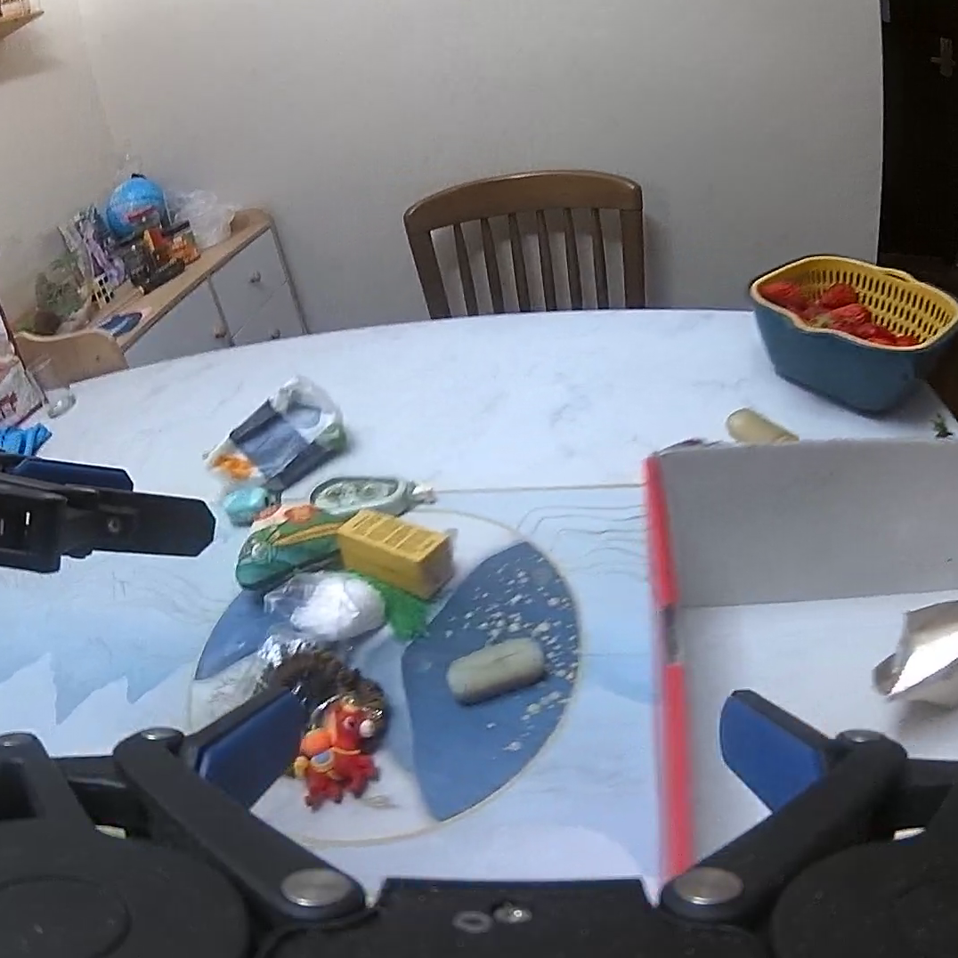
How broad is the toy at pixel (412, 558)? Tell me briefly. Answer: Around 3.9cm across.
Work out which of the white cardboard box at pixel (793, 558) and the silver foil pouch at pixel (952, 643) is closer to the camera. Tell me briefly. Answer: The silver foil pouch.
Measure the toy at pixel (412, 558) for me, longest side. Answer in a sentence. Answer: It measures roughly 7.9cm.
What's the distance from my viewpoint to the toy at pixel (412, 558)? Tell me briefly. Answer: About 39.0cm.
